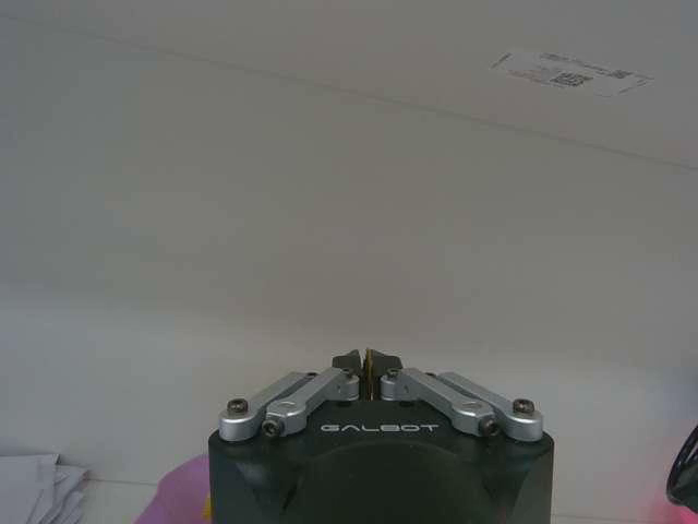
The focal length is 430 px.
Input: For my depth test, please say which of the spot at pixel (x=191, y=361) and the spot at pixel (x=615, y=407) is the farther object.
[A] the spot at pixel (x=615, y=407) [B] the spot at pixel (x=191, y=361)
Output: [A]
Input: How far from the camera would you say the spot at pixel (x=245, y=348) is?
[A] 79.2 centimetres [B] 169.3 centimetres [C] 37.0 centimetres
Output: [C]
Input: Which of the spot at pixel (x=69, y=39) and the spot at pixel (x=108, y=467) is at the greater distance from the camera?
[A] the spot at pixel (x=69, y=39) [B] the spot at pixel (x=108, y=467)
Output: [B]
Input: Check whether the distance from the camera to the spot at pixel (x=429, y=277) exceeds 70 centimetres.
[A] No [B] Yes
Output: [A]
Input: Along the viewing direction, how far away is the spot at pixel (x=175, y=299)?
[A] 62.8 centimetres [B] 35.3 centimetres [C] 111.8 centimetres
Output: [B]
